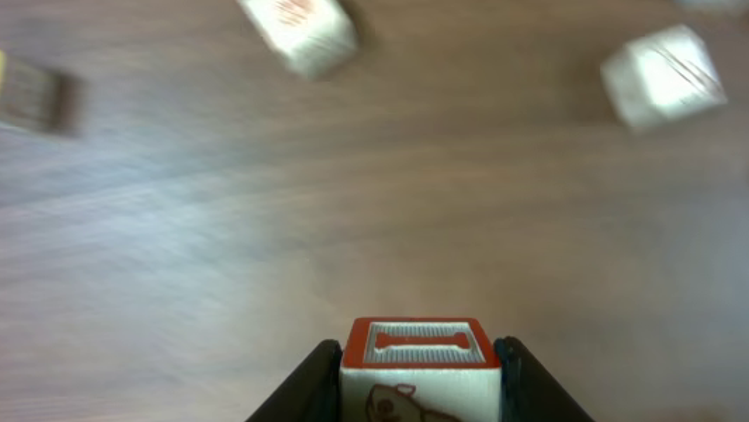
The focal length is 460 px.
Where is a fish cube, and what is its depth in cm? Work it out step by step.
Position in the image: (422, 367)
Endpoints: (340, 385), (499, 385)
Size in the image = 499 - 340 = 159 px
Actual size ~ 2.8 cm
Distance from the camera = focal length * actual size / size in the image = 460 * 2.8 / 159 = 8.1 cm
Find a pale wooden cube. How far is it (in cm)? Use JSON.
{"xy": [290, 4], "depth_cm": 19.1}
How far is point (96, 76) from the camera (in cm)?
21.6
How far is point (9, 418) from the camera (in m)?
0.205
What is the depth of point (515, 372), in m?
0.077
